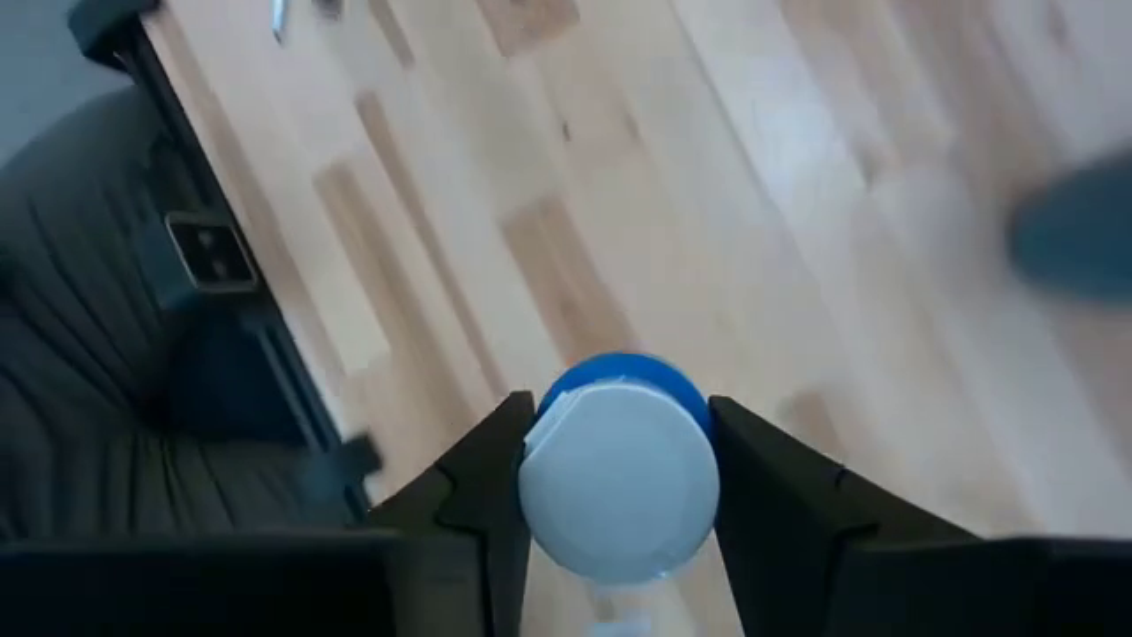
Width across the white cap, please. Tell me briefly. -> 26 millimetres or so.
distance camera the white cap
Answer in a sentence. -> That's 76 millimetres.
